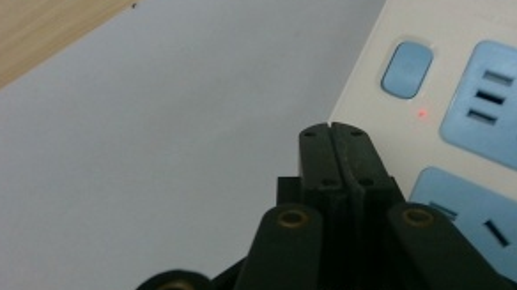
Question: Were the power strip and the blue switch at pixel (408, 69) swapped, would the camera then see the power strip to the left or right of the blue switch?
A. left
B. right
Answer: A

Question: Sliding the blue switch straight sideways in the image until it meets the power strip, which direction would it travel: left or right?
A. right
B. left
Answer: A

